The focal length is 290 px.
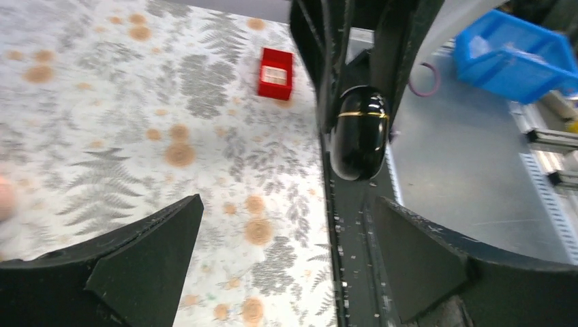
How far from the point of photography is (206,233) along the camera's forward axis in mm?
414

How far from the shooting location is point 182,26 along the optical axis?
59.2 centimetres

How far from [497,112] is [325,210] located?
0.540m

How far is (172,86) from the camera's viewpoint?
1.696ft

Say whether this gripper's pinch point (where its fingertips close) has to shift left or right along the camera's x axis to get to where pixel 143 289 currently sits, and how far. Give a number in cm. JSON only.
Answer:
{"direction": "left", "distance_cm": 4.4}

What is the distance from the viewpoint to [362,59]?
0.443 meters

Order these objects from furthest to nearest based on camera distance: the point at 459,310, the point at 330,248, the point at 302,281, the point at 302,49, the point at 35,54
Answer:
the point at 35,54
the point at 330,248
the point at 302,281
the point at 302,49
the point at 459,310

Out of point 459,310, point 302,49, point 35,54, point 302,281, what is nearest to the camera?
point 459,310

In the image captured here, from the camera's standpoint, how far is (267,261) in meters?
0.415

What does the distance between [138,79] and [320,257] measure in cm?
42.8

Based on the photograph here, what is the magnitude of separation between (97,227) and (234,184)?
19.1 cm

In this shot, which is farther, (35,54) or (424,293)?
(35,54)

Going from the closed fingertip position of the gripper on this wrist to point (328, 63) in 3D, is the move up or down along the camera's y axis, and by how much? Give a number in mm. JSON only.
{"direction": "up", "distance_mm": 67}

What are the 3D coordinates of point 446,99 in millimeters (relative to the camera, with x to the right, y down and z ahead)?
(365, -156, 679)

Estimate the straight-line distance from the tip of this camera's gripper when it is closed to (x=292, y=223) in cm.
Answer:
30.9

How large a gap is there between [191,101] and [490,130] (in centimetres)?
64.9

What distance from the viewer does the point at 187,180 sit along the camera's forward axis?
44.3 cm

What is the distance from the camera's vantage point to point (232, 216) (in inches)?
17.07

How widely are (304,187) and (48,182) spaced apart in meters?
0.364

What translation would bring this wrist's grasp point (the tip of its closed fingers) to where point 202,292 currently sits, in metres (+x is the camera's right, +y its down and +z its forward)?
(-0.111, 0.144, 0.228)

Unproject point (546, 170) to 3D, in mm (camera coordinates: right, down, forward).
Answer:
(574, 9, 648)

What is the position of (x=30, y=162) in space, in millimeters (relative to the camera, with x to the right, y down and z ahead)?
(-360, -6, 401)

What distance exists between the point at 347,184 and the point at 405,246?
40.1cm

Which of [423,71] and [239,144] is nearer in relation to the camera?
[239,144]

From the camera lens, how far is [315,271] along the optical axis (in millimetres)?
424

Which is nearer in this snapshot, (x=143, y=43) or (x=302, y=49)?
(x=302, y=49)

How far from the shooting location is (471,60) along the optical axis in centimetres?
67.3
